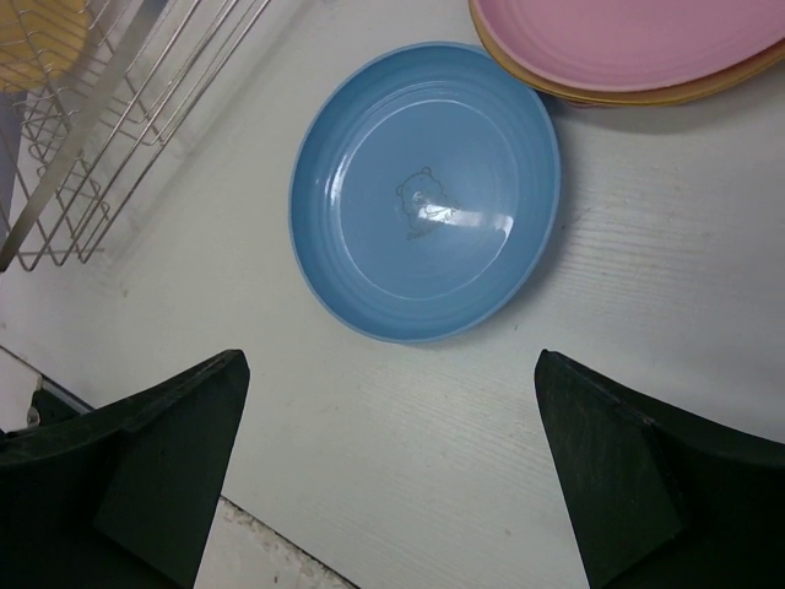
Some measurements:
Input: From the camera's perspective, does the tan-rimmed plate seen at <699, 88> sit right or left of the hand?
(A) right (B) left
Output: A
Input: Measured from the tan-rimmed plate seen at <699, 88>, is the blue plate seen at <426, 177> up or down in the camera frame?
(A) down (B) up
Output: A
Input: in the frame, does the blue plate seen at <426, 177> sit left or right of the tan-rimmed plate seen at <699, 88>?
(A) left (B) right
Output: A
Input: Compared with the blue plate seen at <426, 177>, is the tan-rimmed plate seen at <699, 88> farther from the camera or closer to it?
(A) closer (B) farther
Output: A
